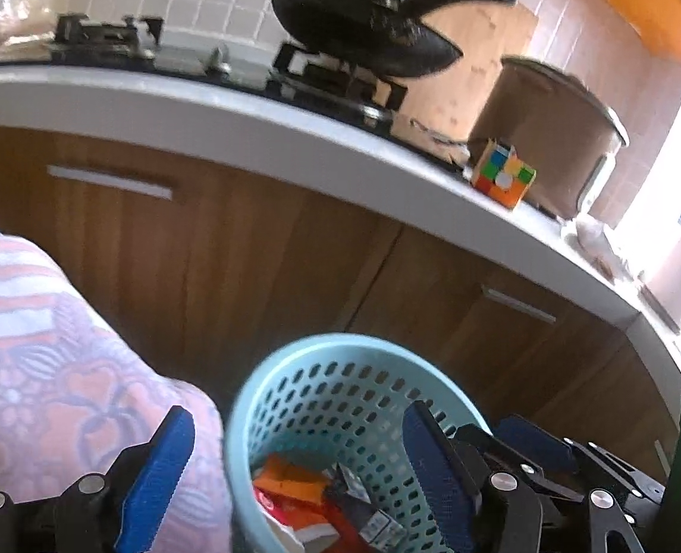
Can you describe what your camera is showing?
It shows a kitchen with brown wooden cabinets, a counter holding a gas stove, a dark pan, a large pot and a colourful puzzle cube, with a light blue basket of packets and a pink patterned cloth below.

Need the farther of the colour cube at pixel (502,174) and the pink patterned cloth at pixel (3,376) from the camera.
The farther one is the colour cube.

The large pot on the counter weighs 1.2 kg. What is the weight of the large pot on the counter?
The large pot weighs 1.2 kg.

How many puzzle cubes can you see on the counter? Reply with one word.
One

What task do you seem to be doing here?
I seem to be putting items into or taking them out of a basket, though one picture can't show which.

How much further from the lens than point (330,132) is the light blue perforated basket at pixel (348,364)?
It's 62 mm farther away.

